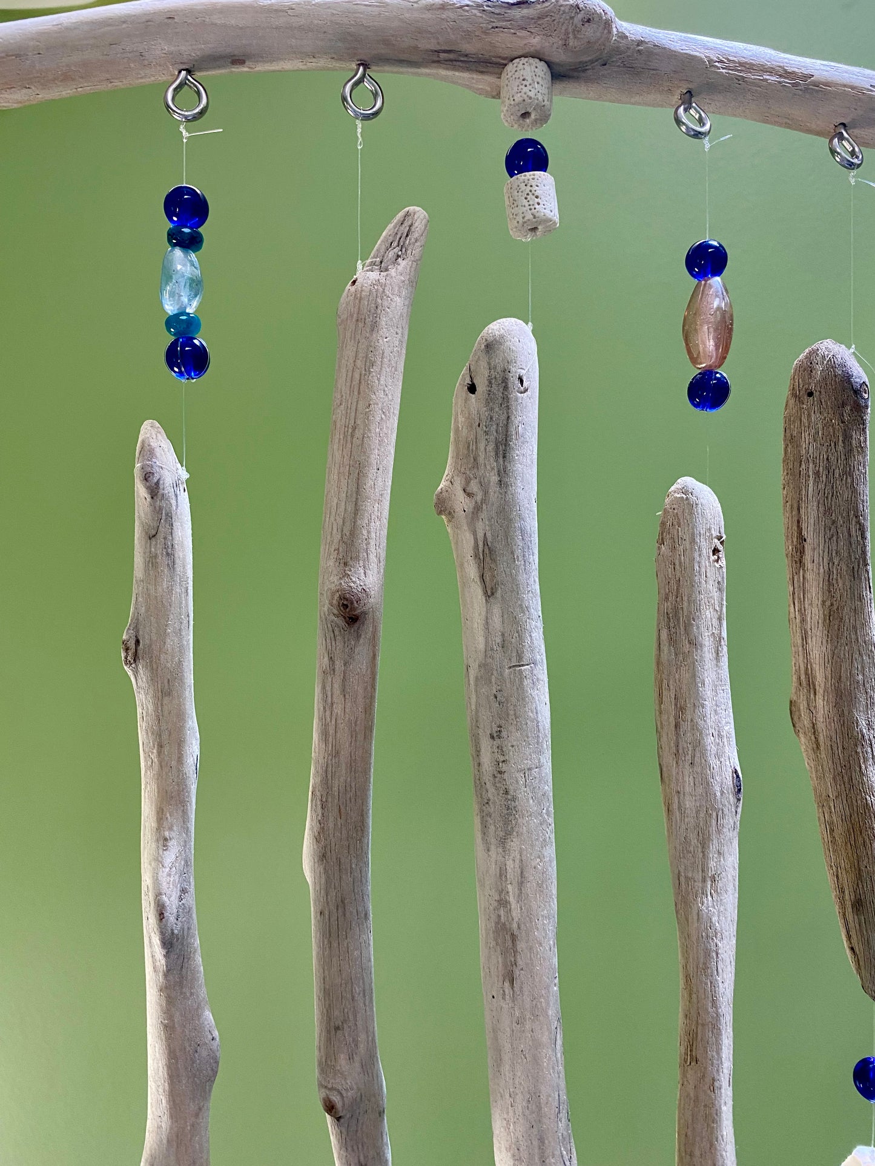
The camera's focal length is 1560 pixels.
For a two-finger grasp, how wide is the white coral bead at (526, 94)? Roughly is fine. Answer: About 11 mm.
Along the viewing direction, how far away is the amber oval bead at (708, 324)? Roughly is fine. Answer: About 360 mm from the camera.
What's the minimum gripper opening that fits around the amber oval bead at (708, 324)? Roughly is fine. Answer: That'd be about 11 mm.
